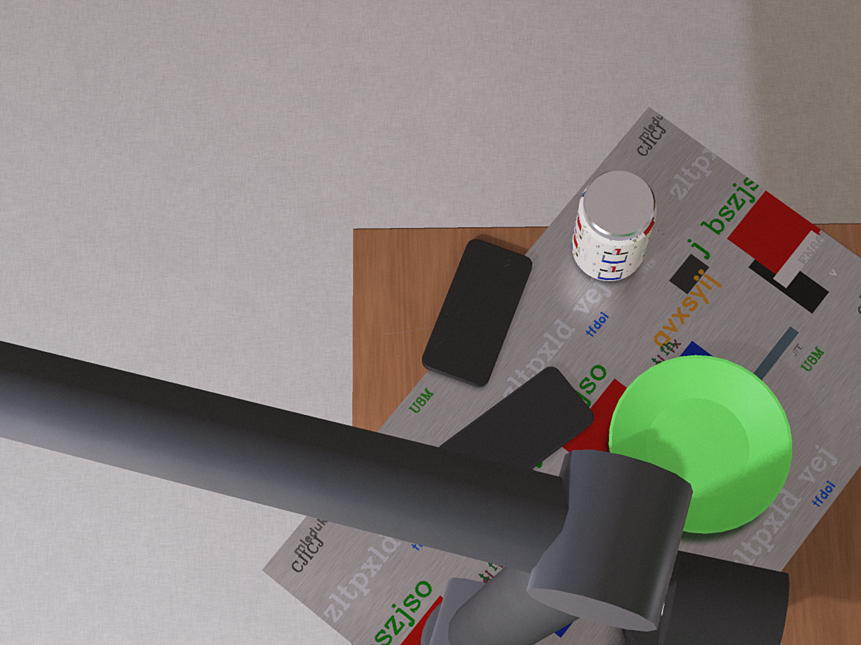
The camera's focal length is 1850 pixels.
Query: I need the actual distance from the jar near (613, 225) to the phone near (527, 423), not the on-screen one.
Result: approximately 0.23 m
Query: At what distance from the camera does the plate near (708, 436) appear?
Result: approximately 1.89 m
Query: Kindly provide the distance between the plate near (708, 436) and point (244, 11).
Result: approximately 1.25 m
